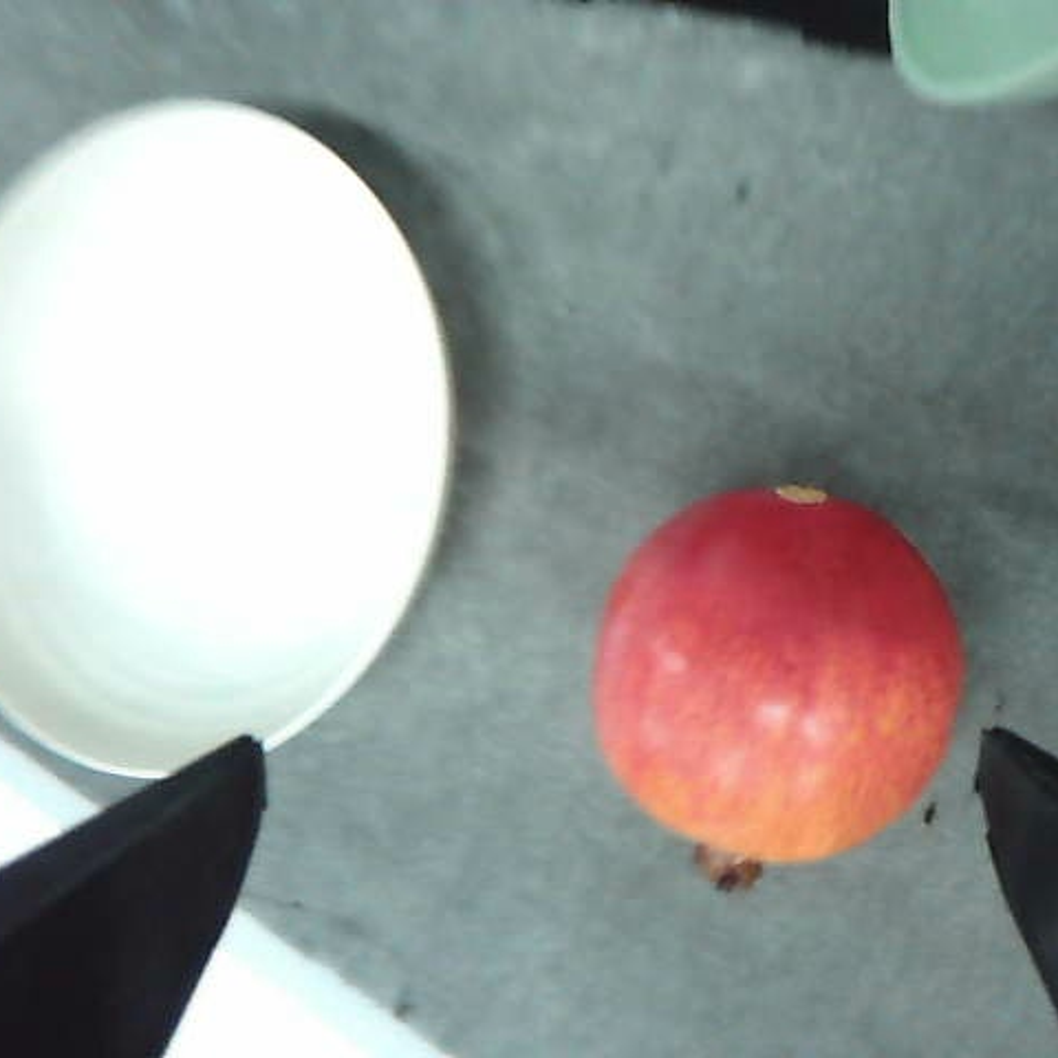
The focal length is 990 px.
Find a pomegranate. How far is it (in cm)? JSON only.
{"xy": [776, 671], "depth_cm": 18.5}
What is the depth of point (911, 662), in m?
0.19
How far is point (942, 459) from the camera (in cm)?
24.6
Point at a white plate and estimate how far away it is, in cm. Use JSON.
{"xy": [186, 417], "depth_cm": 32.1}
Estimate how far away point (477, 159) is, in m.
0.29
